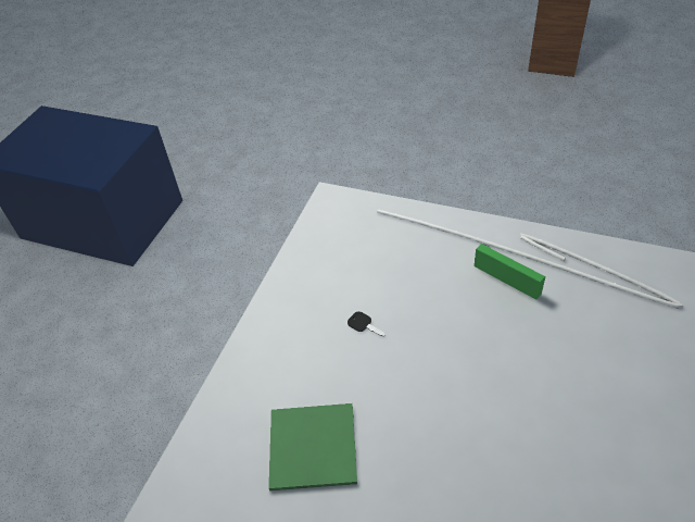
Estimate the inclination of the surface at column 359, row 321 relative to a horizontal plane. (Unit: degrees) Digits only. 1
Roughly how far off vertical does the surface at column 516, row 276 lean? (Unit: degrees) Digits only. 1
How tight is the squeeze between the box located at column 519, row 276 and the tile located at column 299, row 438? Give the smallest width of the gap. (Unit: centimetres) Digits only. 28
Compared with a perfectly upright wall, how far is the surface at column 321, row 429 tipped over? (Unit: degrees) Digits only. 90
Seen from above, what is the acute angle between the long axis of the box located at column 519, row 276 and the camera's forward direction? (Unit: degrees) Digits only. 45
